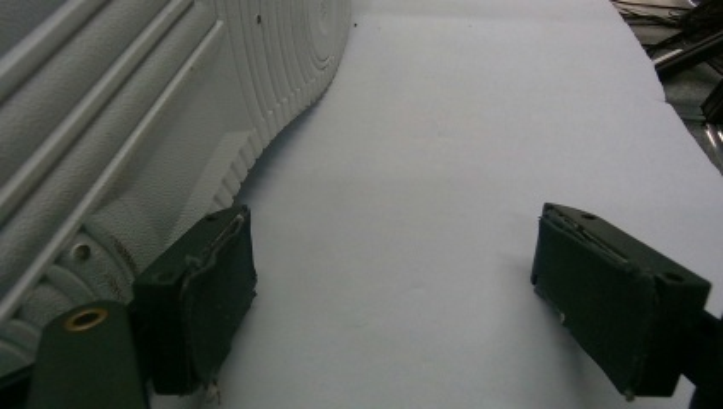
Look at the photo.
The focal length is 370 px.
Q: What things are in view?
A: Two dark gripper jaws, a white flat surface, a gray molded panel on the left, and some dark clutter at the top right.
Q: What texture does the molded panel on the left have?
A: Raised ridges and grooves
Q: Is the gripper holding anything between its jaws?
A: No, there is nothing between the jaws.
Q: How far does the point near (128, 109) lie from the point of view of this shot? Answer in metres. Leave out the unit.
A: 0.069
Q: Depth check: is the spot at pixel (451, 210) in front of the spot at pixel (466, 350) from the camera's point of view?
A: No
